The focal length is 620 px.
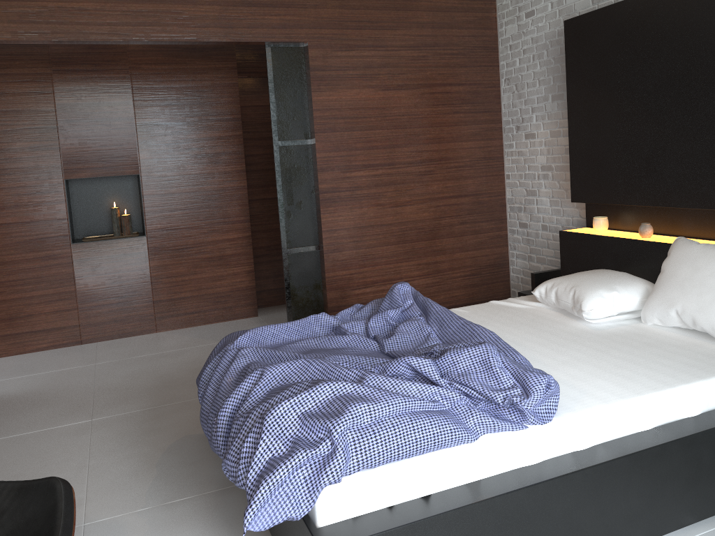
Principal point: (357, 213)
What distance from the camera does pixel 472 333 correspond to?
93.8 inches

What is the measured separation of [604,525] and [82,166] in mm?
4293

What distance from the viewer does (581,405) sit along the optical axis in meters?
2.02

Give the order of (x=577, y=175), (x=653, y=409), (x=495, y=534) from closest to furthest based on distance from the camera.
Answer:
(x=495, y=534), (x=653, y=409), (x=577, y=175)

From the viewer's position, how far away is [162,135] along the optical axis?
16.3 feet

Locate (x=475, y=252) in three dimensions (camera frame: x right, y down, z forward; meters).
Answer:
(0.90, 0.30, 4.70)

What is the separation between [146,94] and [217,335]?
6.54 ft

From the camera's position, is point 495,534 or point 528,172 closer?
point 495,534

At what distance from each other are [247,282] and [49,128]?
1966mm

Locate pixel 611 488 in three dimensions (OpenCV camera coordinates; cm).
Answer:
(77, 84, 187)

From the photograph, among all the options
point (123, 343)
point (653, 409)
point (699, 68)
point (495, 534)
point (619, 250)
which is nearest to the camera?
point (495, 534)

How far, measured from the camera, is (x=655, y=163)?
10.6 ft

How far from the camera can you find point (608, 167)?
353cm

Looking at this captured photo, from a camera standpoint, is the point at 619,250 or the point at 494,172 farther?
the point at 494,172

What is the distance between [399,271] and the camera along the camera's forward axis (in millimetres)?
4466

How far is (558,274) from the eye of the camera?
4206mm

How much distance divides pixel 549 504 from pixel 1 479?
2346mm

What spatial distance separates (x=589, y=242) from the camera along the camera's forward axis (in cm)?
357

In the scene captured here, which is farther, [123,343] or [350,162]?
[123,343]

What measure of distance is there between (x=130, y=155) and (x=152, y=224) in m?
0.57

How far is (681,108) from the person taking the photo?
3047mm

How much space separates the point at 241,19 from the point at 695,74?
2.62m

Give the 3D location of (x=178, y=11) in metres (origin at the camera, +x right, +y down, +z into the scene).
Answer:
(-1.10, -1.24, 3.80)
